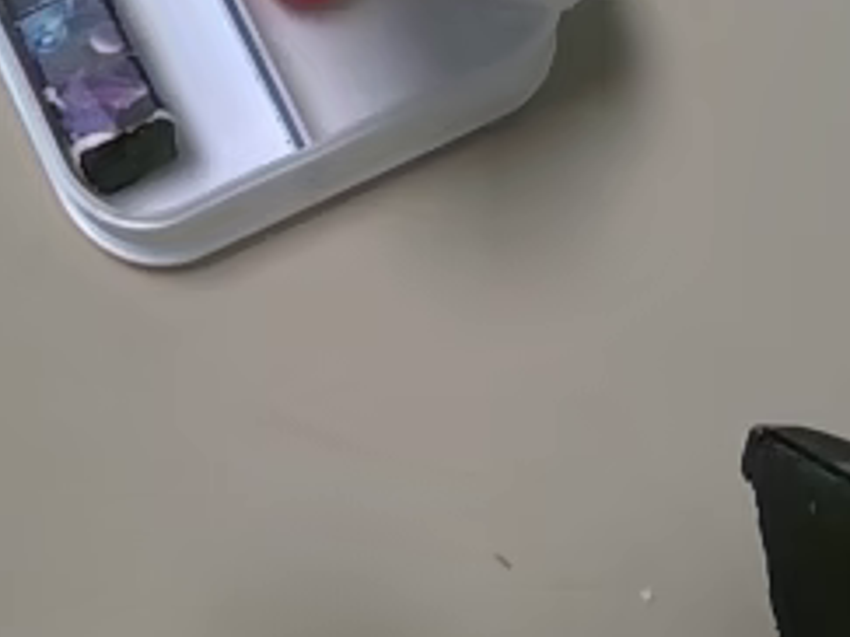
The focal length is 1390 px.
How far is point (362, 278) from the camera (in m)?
0.21
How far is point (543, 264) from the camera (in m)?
0.21
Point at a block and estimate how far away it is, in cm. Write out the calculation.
Position in the image: (78, 50)
Edge pixels: (32, 80), (125, 32)
Apparent span = √((125 − 32)² + (80 − 32)²) = 105 px
True span ≈ 1.6 cm
Distance = focal length × true span / apparent span = 1390 × 1.6 / 105 = 21.2 cm
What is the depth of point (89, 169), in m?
0.21
